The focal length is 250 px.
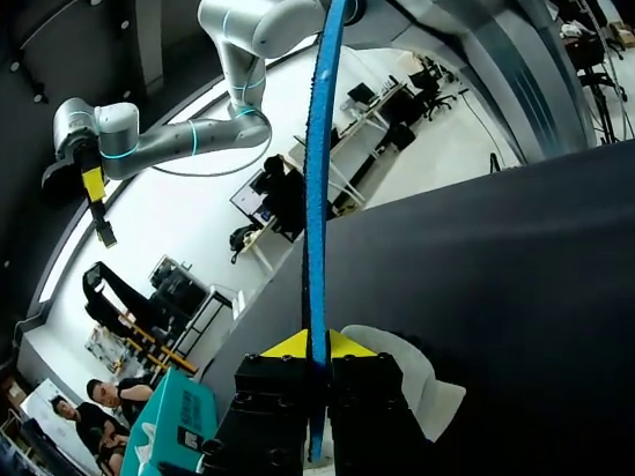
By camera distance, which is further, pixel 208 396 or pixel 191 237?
pixel 191 237

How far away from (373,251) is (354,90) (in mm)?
4249

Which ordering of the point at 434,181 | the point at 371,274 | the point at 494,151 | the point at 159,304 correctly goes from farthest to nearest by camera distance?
the point at 159,304
the point at 434,181
the point at 494,151
the point at 371,274

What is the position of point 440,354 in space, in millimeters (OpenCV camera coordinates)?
(123, 117, 204)

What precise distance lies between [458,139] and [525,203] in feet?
8.254

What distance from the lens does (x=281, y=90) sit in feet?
10.949

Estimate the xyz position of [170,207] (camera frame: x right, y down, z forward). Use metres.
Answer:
(-1.814, -0.378, 2.616)

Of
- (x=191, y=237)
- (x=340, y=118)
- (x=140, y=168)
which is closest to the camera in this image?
(x=140, y=168)

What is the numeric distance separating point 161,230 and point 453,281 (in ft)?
10.131

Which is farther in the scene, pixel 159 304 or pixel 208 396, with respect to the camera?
pixel 159 304

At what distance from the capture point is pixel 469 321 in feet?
0.665

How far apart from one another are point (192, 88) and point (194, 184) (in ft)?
4.278

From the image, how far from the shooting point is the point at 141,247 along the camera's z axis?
95.18 inches

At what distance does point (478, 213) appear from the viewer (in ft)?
0.960

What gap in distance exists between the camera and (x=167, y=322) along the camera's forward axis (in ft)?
5.866

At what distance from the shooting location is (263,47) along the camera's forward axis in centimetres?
27.4

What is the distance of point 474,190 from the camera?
33.0cm

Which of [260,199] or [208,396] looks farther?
[260,199]

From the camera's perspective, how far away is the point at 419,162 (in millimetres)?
2554

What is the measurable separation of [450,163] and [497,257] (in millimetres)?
2172

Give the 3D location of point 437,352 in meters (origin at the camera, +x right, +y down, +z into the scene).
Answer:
(0.122, 0.117, 0.208)

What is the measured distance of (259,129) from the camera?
62.7 centimetres

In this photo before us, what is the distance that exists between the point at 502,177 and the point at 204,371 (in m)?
0.986
